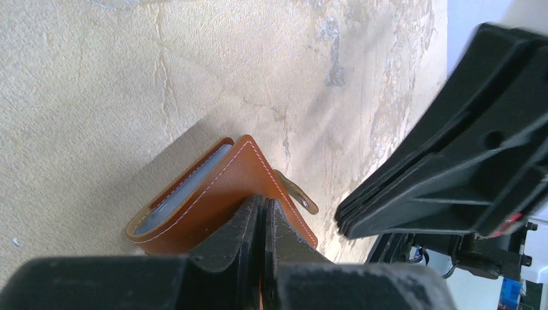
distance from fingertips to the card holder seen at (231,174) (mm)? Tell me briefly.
The card holder seen at (231,174) sits 24 mm from the gripper's fingertips.
